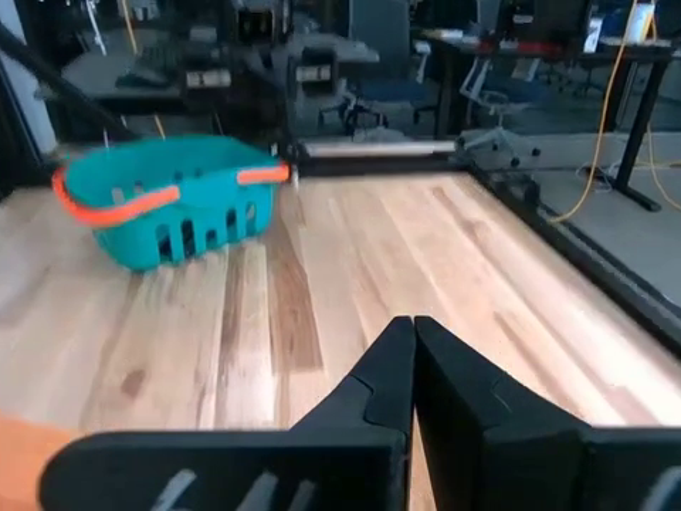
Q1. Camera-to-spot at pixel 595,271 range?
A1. 20.3 inches

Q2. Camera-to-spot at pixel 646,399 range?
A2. 14.4 inches

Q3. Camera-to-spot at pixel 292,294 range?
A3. 19.4 inches

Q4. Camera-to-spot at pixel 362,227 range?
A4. 24.8 inches

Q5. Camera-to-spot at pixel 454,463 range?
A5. 2.7 inches

